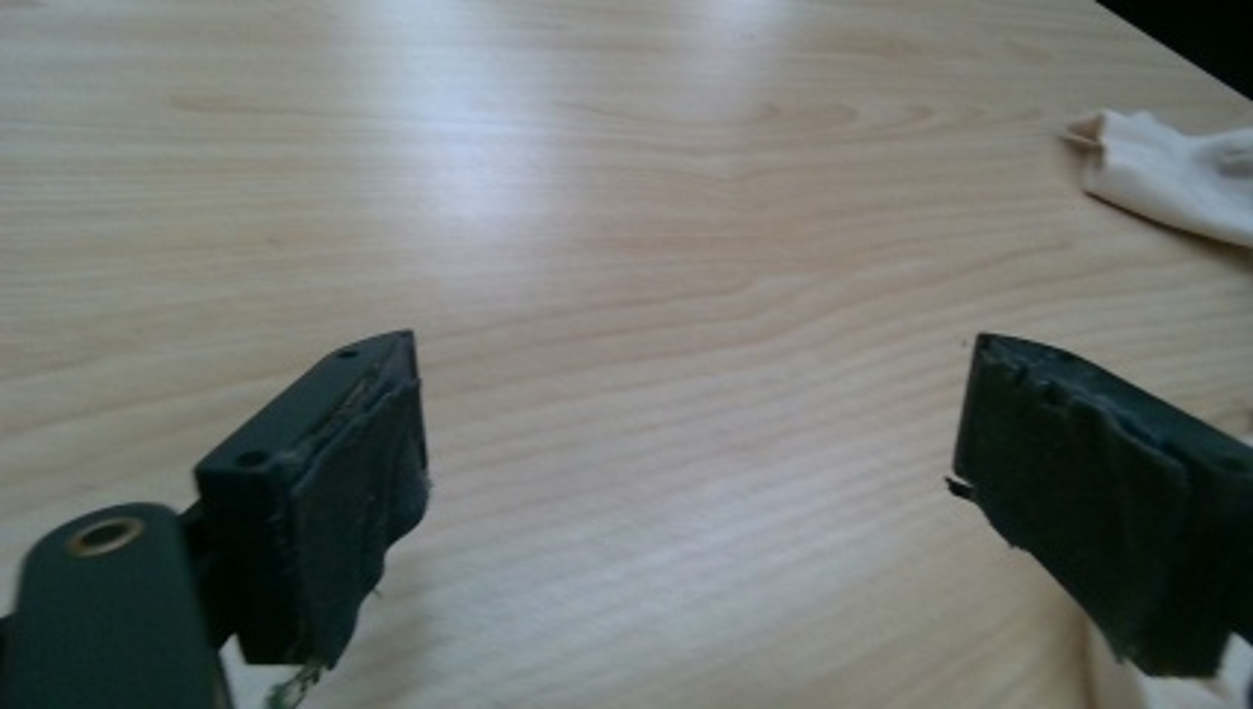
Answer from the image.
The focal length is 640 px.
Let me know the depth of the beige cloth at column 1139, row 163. 28.3 centimetres
